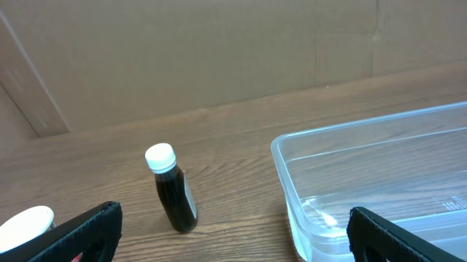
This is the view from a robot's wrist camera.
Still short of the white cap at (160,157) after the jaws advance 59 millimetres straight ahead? yes
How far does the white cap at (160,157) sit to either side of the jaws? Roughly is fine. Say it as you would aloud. seventy-eight millimetres to the left
